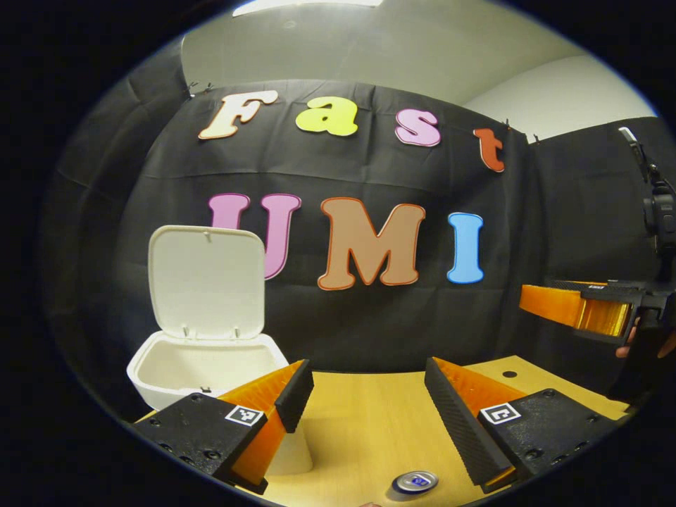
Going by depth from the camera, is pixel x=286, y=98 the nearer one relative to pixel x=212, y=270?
no

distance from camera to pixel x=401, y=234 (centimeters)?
about 66.9 centimetres

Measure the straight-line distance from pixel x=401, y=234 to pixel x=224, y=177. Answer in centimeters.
about 62.0 centimetres

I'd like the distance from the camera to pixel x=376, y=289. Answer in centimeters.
about 67.4 centimetres

